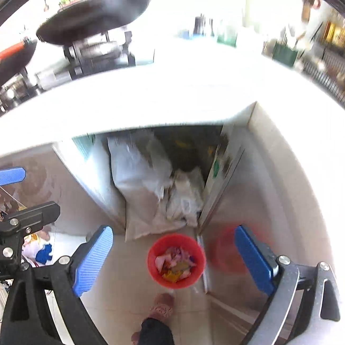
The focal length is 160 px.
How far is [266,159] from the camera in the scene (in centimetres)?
18.9

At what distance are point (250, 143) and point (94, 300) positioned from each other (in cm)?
99.3

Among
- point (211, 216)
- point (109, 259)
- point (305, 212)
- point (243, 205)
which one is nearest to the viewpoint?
point (305, 212)

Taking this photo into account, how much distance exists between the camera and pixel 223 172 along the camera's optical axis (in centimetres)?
39.7

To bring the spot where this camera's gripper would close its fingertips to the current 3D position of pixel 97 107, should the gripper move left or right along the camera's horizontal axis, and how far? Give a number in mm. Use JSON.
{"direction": "left", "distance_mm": 105}

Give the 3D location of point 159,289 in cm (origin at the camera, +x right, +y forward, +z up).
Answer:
(-7.0, 66.1, -59.0)

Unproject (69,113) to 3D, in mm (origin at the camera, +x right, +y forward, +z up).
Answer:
(-151, 191, 88)

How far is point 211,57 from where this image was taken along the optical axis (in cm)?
29.5

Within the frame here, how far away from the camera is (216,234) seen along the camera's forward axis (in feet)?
1.64

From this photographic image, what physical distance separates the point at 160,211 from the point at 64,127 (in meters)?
0.60

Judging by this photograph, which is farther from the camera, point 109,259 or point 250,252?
point 109,259

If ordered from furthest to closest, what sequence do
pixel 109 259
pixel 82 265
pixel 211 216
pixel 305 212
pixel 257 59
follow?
1. pixel 109 259
2. pixel 211 216
3. pixel 257 59
4. pixel 305 212
5. pixel 82 265

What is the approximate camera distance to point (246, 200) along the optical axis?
281mm

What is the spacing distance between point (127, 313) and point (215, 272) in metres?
0.53

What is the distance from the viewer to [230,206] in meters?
0.37

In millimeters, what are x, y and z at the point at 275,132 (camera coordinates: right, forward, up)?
(122, 160, 49)

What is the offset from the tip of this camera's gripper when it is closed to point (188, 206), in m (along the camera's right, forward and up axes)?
(0.065, 0.549, -0.100)

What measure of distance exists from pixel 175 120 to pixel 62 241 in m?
0.96

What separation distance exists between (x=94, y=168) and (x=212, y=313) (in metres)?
0.84

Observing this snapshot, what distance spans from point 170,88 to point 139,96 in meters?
0.04

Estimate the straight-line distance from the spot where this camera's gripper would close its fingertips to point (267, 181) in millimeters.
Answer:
147

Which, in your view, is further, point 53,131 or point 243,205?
point 243,205

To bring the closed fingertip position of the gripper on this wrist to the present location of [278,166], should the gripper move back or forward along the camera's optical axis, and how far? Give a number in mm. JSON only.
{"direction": "forward", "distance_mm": 37}

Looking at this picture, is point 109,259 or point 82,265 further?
point 109,259

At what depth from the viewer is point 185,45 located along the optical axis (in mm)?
369

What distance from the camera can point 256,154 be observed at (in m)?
0.22

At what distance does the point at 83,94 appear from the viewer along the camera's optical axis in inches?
7.80
